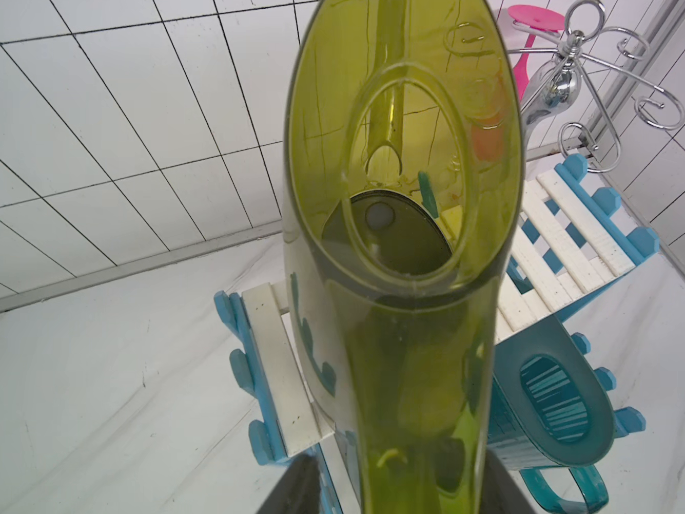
**Question:** what's the real distance point column 96, row 411 to point column 141, row 360
**Answer:** 72 millimeters.

**Question:** Q: distance between point column 599, row 117 and point column 203, row 378?
**Answer:** 791 millimeters.

**Question:** Which one is less deep in the scene, point column 599, row 117 or point column 141, row 360?
**Answer:** Point column 141, row 360.

**Question:** If I drew a straight line from point column 29, row 246 to point column 680, row 179, how long would it be?
**Answer:** 983 millimeters.

**Question:** Camera-to-point column 29, row 246 range?
**Answer:** 505 millimeters.

**Question:** what depth is point column 203, row 378 at
**Answer:** 479 millimeters.

**Question:** Point column 79, row 289 vs point column 96, row 411: is the first one nearer the camera? (Y/N)
**Answer:** N.

**Question:** What's the z-distance of point column 680, row 179 from the camera?
**Answer:** 524 millimeters.

